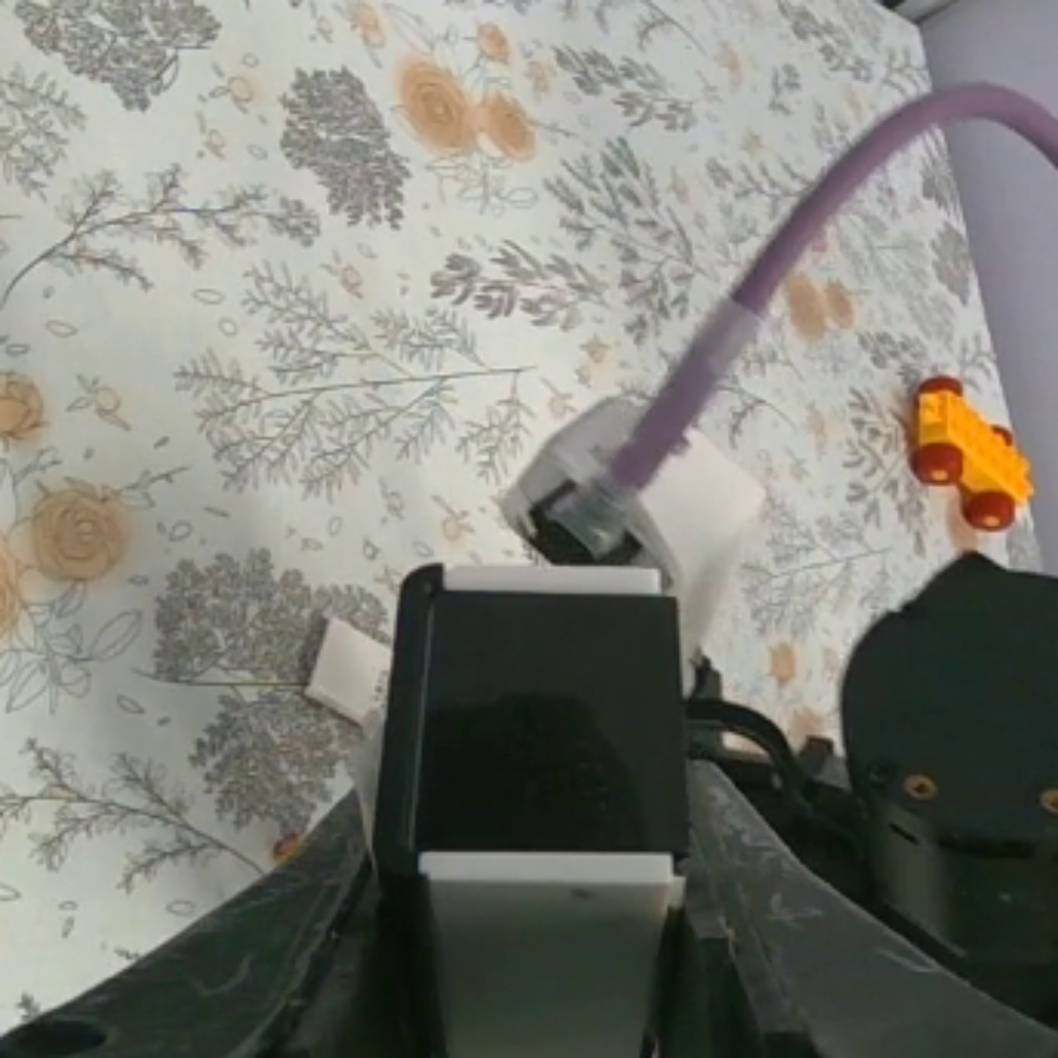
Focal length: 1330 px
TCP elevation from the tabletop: 241 mm
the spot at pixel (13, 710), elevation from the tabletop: 0 mm
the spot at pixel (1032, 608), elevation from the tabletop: 250 mm
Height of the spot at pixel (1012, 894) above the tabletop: 240 mm
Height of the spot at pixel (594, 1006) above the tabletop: 261 mm
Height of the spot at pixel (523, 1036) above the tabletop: 253 mm
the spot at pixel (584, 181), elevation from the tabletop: 0 mm
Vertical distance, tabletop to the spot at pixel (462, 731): 265 mm
